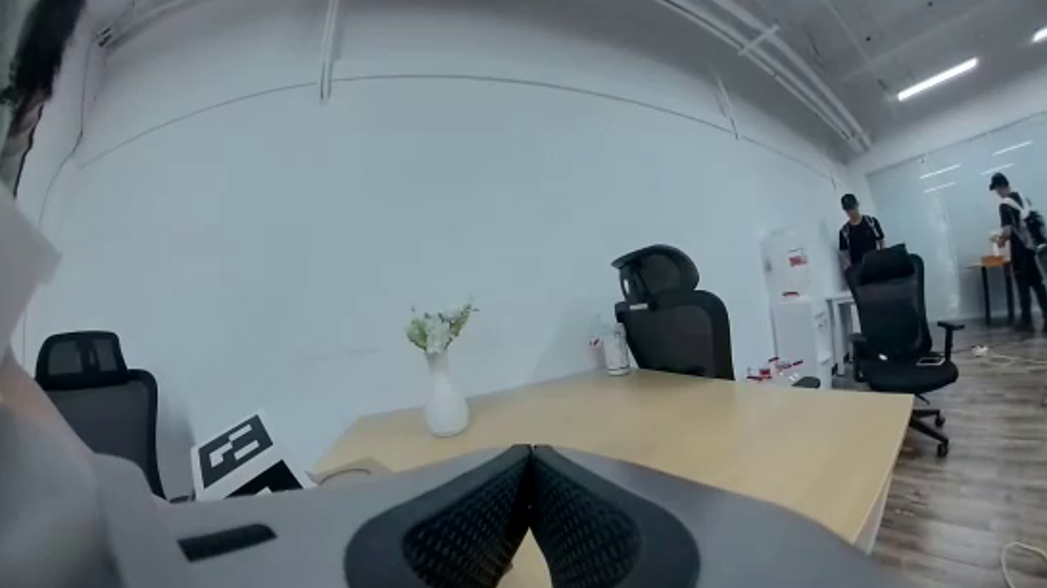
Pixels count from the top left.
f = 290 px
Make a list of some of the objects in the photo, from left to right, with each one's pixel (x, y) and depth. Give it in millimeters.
white vase: [446, 412], 628 mm
black office chair: [671, 325], 824 mm

